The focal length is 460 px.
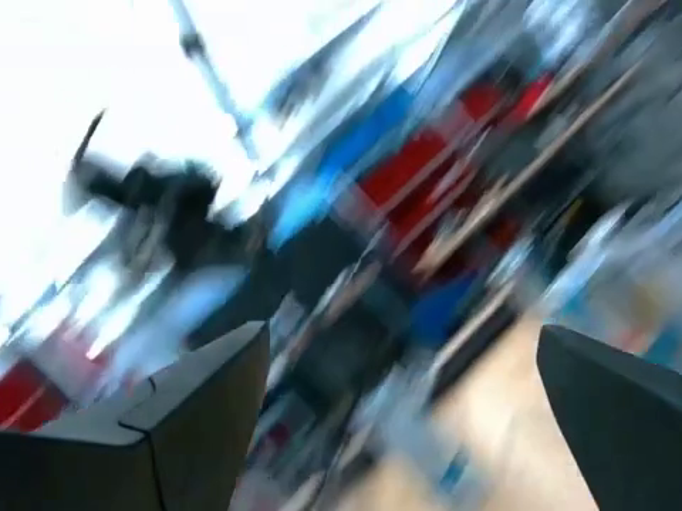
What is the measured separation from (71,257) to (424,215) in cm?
243.0

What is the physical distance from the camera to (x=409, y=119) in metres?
3.370

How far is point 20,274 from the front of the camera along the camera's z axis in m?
2.768

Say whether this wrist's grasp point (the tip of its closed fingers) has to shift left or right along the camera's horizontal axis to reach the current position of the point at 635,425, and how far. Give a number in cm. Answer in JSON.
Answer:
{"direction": "right", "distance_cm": 3.2}

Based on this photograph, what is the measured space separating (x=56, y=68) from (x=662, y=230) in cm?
304.3

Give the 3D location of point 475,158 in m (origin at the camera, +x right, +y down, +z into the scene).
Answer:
(1.023, -0.738, 3.445)

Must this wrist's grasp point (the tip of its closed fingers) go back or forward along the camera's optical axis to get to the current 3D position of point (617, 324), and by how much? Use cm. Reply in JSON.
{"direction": "forward", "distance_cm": 22.9}

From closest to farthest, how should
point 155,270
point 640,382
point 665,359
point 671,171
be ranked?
point 640,382, point 665,359, point 155,270, point 671,171

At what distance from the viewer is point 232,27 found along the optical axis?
2919mm

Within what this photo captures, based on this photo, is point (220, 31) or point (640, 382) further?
point (220, 31)

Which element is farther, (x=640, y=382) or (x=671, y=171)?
(x=671, y=171)

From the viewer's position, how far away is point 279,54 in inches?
118.71

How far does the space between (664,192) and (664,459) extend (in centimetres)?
368.2

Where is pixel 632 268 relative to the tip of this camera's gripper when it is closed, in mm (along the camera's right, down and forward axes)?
(180, -10, 188)

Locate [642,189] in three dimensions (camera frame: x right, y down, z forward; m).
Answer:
(2.287, -0.500, 3.347)

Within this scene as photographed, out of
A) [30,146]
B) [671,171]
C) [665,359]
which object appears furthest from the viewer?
[671,171]

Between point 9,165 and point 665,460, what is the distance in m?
3.219

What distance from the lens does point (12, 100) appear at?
8.400 feet

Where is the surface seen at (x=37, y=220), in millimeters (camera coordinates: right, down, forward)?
(-1740, -200, 2711)

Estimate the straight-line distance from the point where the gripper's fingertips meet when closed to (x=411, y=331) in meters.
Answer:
3.160

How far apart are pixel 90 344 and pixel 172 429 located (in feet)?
10.843

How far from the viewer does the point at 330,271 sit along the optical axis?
10.461 ft

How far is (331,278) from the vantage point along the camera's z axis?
10.458ft

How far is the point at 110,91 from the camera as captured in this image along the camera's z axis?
2.630 m

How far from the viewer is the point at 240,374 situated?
0.085 m

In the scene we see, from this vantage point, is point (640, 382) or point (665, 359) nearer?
point (640, 382)

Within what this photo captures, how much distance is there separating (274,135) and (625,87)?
2.494 metres
